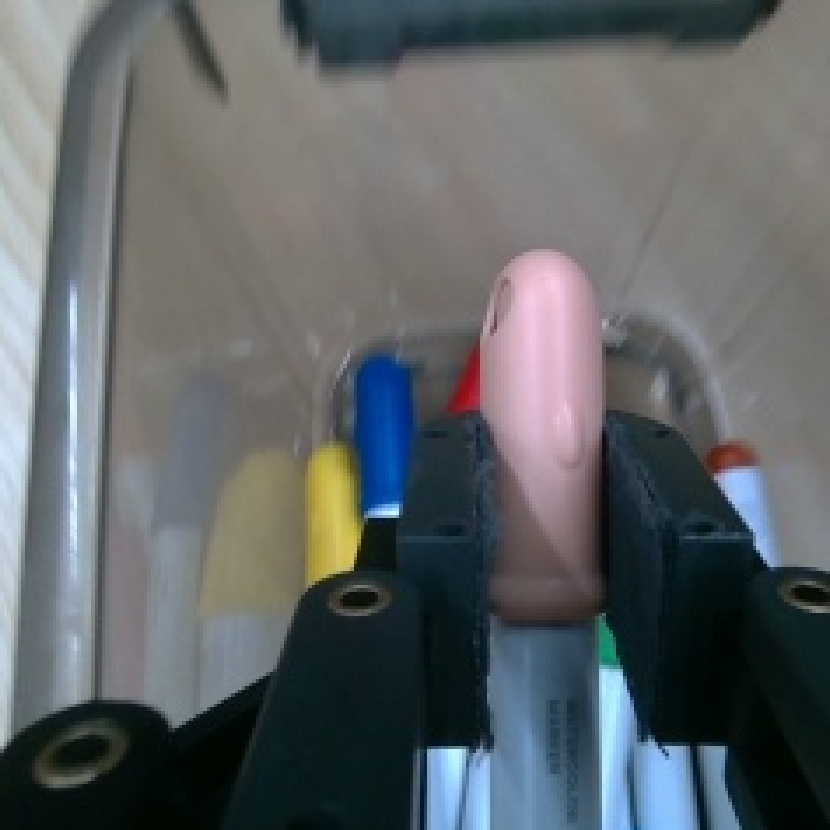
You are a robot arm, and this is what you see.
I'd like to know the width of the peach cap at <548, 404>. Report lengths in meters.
0.015 m.
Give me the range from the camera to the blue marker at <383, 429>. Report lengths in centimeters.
20.4 cm.
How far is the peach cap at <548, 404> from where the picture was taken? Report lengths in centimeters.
10.3 cm.
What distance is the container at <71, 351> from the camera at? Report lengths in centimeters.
10.3 cm.
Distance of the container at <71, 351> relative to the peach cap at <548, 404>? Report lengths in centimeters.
6.5 cm.
